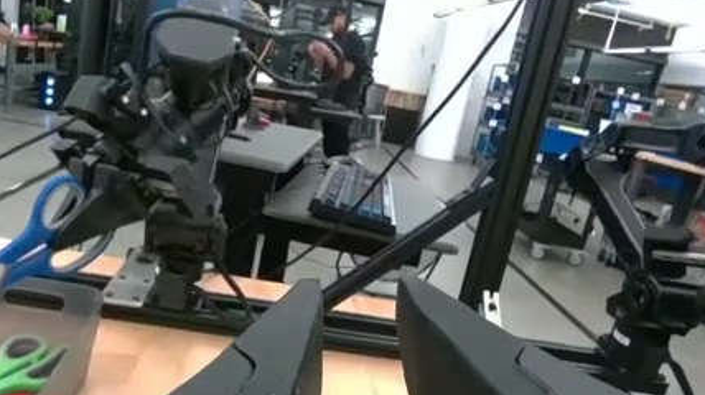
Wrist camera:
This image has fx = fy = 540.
Distance and direction, both horizontal and vertical, from the gripper's aim to the green scissors at (22, 369), in mm?
Go 255mm to the left and 237mm down.
In this image, is the light blue-handled steel scissors at (25, 260) less than 800mm from the tips of the fingers?
yep
How far ahead of the fingertips, along the approach axis, is the green scissors at (22, 369), in mm?
281mm more.
